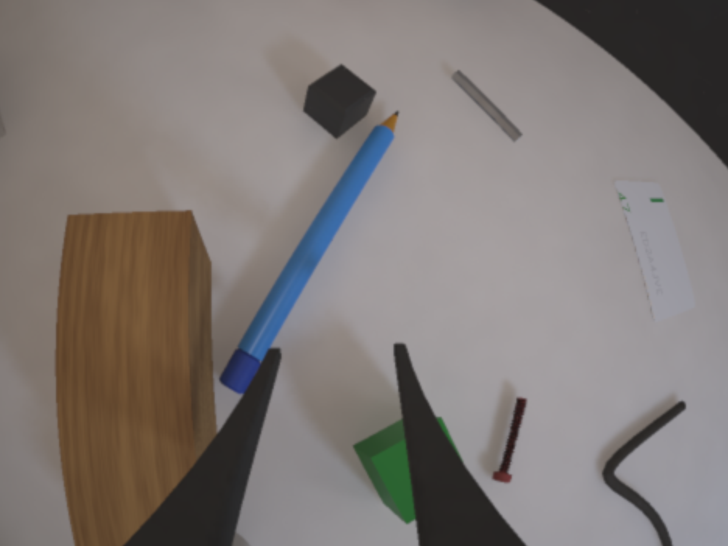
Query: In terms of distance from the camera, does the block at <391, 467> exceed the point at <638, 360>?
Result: No
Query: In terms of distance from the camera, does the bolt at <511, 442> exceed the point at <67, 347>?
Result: Yes
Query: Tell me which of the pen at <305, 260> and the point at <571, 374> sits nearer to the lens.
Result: I'd say the pen at <305, 260>.
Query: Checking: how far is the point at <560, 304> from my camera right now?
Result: About 17 centimeters.
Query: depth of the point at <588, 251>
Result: It's 19 centimeters away.
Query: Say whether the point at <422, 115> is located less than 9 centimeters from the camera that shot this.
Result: No
